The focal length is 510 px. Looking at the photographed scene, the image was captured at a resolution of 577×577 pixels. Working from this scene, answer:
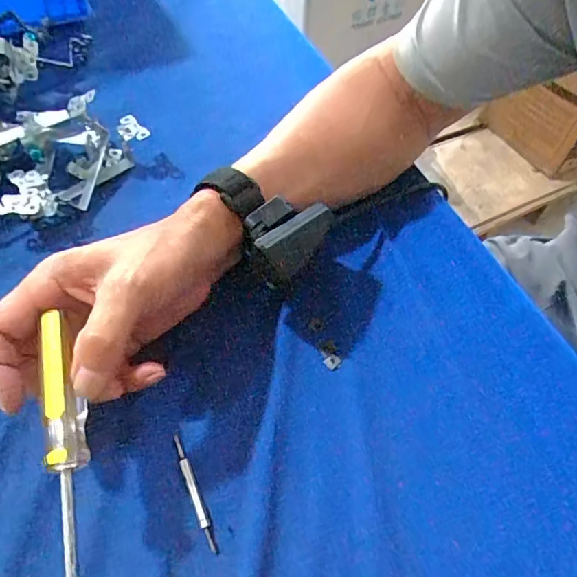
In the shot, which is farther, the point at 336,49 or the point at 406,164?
the point at 336,49

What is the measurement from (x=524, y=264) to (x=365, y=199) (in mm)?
224

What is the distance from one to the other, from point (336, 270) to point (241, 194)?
94 mm

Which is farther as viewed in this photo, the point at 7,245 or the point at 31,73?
the point at 31,73

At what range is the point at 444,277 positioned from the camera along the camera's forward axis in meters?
0.43

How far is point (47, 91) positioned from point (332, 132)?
275 mm

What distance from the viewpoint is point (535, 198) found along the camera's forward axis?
132.6 cm

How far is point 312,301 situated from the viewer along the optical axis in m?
0.36

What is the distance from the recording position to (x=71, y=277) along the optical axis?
0.27 m

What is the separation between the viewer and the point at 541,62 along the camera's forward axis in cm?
32.6

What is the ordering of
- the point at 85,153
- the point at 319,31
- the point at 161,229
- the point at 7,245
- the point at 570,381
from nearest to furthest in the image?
the point at 161,229
the point at 7,245
the point at 85,153
the point at 570,381
the point at 319,31

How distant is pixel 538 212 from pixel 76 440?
1326mm

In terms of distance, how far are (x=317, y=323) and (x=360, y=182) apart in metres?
0.12

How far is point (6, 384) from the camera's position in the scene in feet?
0.84

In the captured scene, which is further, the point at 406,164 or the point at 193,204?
the point at 406,164

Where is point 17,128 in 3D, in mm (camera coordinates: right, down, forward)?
(-212, -126, 397)

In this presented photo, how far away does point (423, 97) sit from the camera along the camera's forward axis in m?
0.39

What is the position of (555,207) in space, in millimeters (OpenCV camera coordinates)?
(692, -211, 1313)

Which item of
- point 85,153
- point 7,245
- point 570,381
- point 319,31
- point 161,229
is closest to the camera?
point 161,229

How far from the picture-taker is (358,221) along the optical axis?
15.71 inches

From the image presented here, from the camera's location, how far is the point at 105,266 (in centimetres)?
27.6

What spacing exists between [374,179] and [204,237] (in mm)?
163

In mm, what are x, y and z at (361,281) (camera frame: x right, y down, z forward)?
(56, -6, 386)
